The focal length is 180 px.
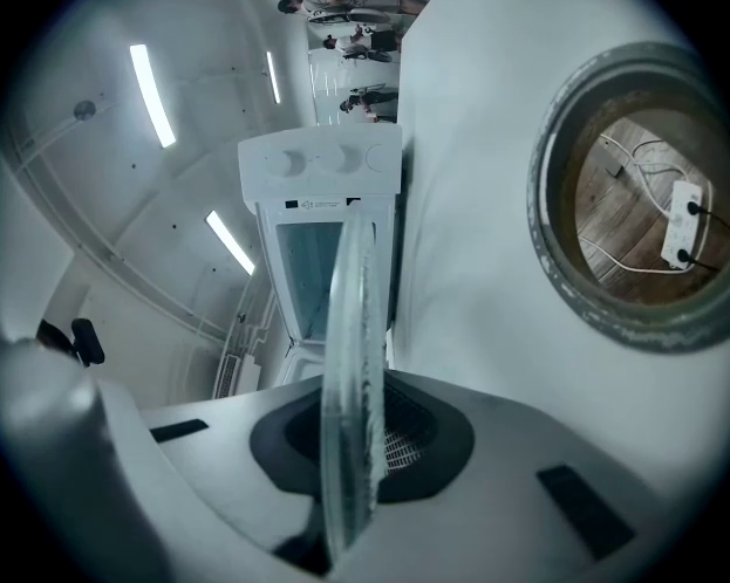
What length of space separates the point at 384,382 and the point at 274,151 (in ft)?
0.935

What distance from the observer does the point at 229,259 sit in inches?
113.37

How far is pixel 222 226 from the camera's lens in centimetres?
198.5

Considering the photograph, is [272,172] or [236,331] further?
[236,331]

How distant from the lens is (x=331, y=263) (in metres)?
0.584

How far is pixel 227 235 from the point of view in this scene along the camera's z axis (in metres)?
2.132

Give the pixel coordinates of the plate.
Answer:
(350, 331)

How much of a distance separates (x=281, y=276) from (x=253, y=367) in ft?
11.454

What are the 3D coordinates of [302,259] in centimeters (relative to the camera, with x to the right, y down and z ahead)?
(-17.0, -8.8, 46.6)

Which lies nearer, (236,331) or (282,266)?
(282,266)

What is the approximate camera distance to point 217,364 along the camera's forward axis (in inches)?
95.82

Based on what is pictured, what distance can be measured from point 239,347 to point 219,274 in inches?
54.67

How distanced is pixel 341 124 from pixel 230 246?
287.8cm

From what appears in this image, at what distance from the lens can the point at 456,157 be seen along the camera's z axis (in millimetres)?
87

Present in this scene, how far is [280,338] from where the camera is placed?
337.4 centimetres

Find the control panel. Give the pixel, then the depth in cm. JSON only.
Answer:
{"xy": [322, 167], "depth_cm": 19.9}

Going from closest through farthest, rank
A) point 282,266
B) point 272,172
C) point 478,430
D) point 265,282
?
point 478,430 < point 272,172 < point 282,266 < point 265,282

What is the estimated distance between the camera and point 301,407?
6.5cm

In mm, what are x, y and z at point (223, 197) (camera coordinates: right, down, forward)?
(-2578, -1697, 2467)
